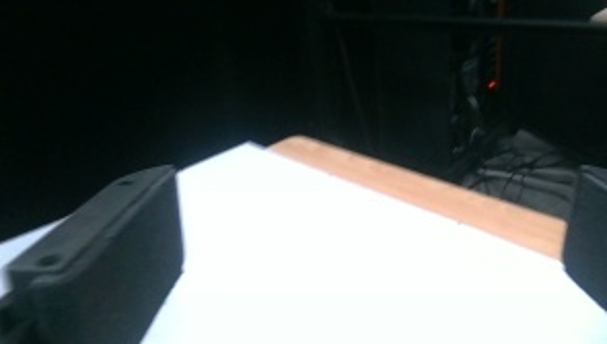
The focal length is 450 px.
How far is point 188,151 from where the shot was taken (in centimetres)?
147.7

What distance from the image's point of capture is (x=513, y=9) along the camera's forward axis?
6.445ft

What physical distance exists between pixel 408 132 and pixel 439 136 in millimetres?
124

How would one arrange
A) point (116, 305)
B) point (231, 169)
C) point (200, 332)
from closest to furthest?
point (116, 305) → point (200, 332) → point (231, 169)

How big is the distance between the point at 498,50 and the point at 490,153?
1.625 ft

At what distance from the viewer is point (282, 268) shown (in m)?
0.454

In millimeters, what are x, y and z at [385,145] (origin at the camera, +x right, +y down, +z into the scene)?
(336, -109, 1802)

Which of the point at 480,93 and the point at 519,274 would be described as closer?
the point at 519,274

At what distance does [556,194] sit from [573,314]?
1.641 m

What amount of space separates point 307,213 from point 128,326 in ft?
1.527

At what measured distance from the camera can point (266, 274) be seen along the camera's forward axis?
17.64 inches

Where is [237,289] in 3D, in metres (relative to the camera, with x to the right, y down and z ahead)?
(-0.062, 0.111, 0.432)

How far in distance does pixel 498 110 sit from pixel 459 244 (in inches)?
77.45

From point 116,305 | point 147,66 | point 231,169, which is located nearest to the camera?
point 116,305

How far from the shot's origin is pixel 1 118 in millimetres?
1092

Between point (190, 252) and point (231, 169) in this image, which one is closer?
point (190, 252)

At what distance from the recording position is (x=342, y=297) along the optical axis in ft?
1.324

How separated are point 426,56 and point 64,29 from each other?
1.169 meters

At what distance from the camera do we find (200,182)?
65.9 centimetres

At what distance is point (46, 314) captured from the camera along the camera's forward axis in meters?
0.063

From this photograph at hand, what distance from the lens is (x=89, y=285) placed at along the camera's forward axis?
0.068 metres

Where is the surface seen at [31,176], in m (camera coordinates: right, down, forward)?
(-0.691, 0.010, 1.170)

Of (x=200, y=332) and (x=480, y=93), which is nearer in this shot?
(x=200, y=332)
